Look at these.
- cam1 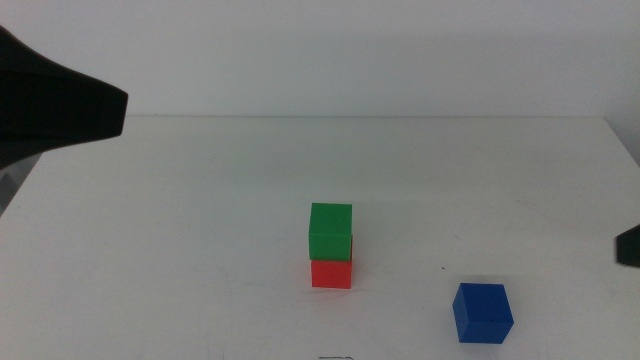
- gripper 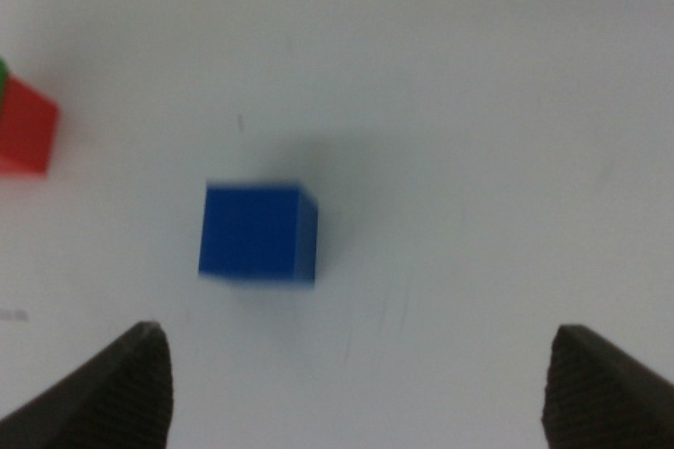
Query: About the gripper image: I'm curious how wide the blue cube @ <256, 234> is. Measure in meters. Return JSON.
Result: {"estimate_m": 0.063}
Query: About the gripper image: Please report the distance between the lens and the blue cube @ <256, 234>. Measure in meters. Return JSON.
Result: {"estimate_m": 0.308}
